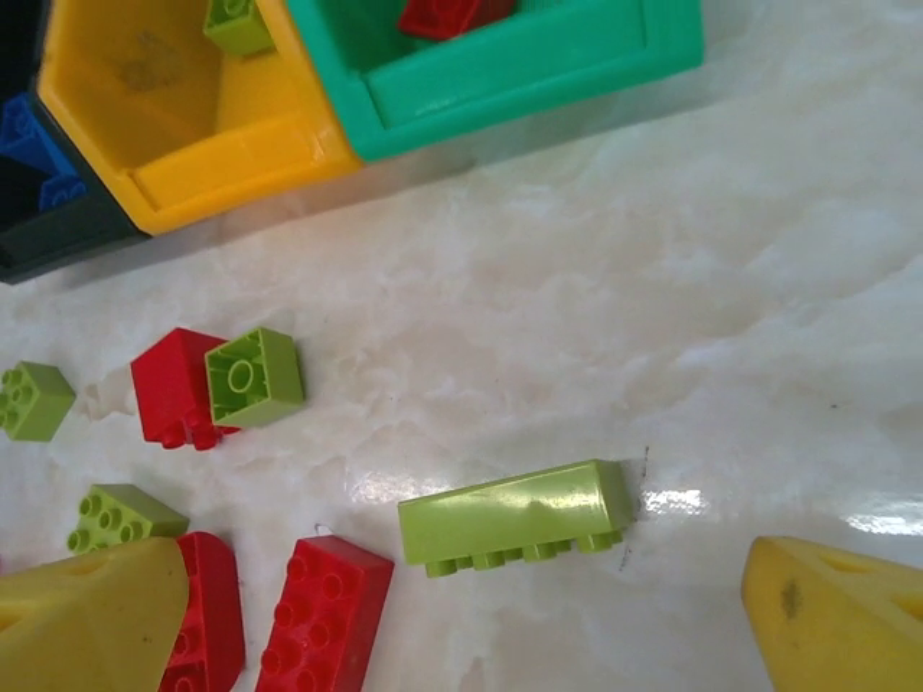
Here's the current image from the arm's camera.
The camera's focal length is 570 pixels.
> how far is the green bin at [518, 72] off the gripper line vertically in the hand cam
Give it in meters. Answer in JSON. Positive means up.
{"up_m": 0.074}
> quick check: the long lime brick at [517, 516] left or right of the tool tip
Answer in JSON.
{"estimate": "right"}
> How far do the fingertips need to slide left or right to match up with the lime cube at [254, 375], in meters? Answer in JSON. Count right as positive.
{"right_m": -0.082}
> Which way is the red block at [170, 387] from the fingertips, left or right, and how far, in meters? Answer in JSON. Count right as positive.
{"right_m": -0.119}
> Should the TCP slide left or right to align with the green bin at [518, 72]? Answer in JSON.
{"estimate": "right"}
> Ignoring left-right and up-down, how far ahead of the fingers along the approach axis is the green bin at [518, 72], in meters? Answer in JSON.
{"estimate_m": 0.132}
